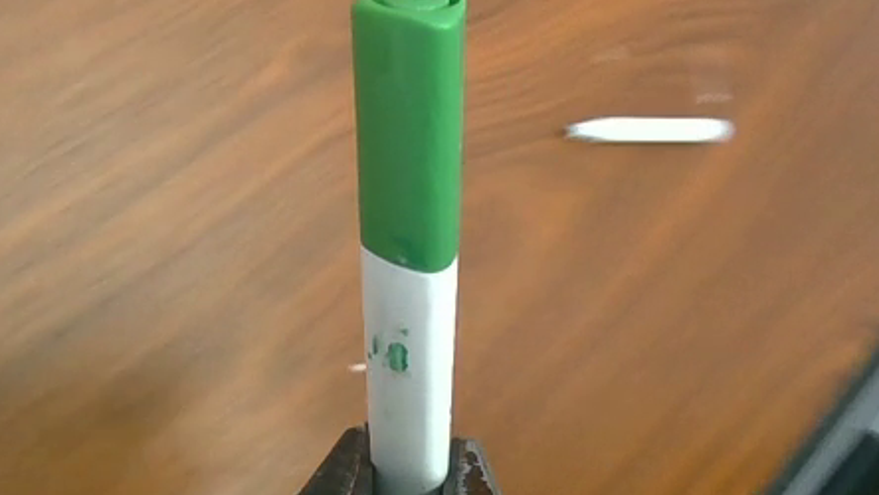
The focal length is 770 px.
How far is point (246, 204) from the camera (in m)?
0.23
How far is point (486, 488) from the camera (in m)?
0.12
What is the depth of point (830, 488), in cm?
38.8
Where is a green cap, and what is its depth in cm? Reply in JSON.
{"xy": [406, 24], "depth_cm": 7.7}
